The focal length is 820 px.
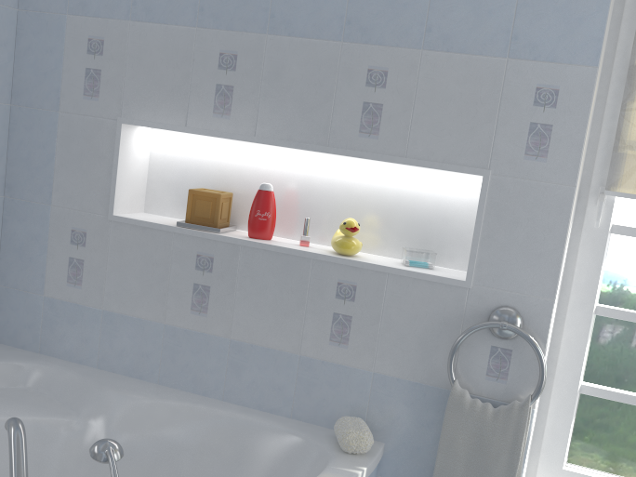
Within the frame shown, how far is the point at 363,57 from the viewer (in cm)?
254

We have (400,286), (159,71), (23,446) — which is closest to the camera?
(23,446)

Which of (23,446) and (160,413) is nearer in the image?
(23,446)

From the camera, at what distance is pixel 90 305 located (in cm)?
294

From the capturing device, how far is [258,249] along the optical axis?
270 centimetres

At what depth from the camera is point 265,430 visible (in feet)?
8.69

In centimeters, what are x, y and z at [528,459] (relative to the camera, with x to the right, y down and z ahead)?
(68, 71, 263)

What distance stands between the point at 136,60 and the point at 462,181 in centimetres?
116

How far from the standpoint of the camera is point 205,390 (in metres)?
2.81

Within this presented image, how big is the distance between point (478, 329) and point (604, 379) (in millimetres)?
471

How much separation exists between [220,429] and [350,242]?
74cm

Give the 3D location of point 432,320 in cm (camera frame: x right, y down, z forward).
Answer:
(35, 25, 252)

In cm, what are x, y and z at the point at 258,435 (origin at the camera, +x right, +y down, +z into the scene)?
(-19, 64, 265)

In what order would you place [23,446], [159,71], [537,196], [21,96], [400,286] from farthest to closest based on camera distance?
1. [21,96]
2. [159,71]
3. [400,286]
4. [537,196]
5. [23,446]

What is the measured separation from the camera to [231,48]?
8.80 ft

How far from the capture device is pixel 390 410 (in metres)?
2.58

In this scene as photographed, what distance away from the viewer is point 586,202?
254 centimetres

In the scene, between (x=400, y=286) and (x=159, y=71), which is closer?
(x=400, y=286)

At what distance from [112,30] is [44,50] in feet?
0.94

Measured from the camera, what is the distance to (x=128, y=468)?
2.63 meters

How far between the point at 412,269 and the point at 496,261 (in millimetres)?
268

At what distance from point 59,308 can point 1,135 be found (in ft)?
2.14

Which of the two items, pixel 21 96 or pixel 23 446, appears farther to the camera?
pixel 21 96
